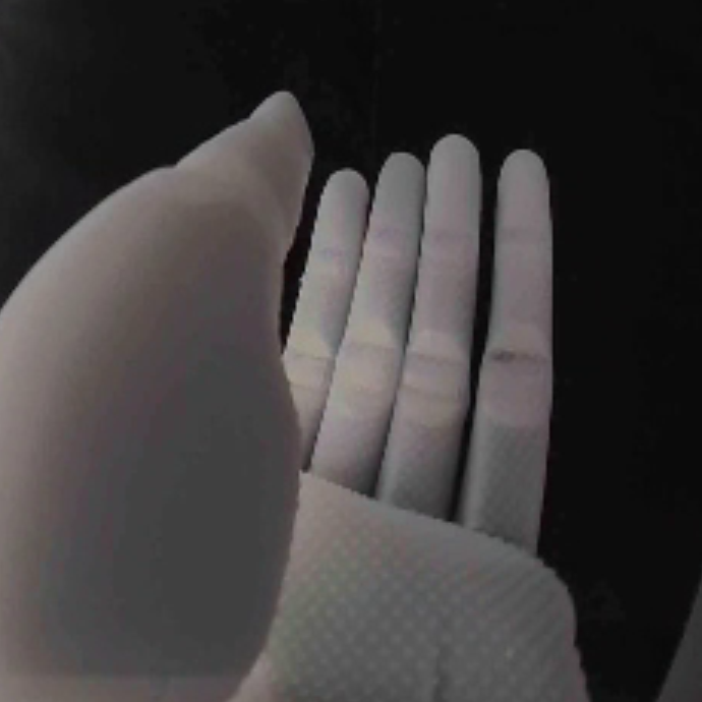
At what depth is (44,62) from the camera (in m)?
0.765

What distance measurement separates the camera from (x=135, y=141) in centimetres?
69.3

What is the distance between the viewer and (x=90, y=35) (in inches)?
28.43

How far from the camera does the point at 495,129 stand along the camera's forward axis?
0.559m

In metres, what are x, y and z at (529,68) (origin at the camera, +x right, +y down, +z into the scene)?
(0.284, -0.309, 0.542)

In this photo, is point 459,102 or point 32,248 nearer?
point 459,102

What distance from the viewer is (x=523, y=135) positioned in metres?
0.551

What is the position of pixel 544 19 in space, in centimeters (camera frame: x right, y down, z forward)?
(32.2, -37.0, 53.0)

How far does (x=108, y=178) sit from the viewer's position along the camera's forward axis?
71.0cm

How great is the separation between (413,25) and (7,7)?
133.2 cm

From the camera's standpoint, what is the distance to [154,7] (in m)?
0.675

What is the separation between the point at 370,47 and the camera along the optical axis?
0.590 m

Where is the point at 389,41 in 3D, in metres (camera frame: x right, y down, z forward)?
(0.081, -0.379, 0.584)

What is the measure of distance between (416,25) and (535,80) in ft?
0.634

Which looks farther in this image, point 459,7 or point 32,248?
point 32,248

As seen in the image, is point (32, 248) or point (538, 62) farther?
point (32, 248)

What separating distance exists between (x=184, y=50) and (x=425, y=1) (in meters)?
0.459

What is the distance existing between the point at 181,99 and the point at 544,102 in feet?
2.047

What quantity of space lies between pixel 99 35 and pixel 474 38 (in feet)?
2.691

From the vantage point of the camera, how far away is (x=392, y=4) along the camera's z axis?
0.578m

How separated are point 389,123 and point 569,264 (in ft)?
0.999
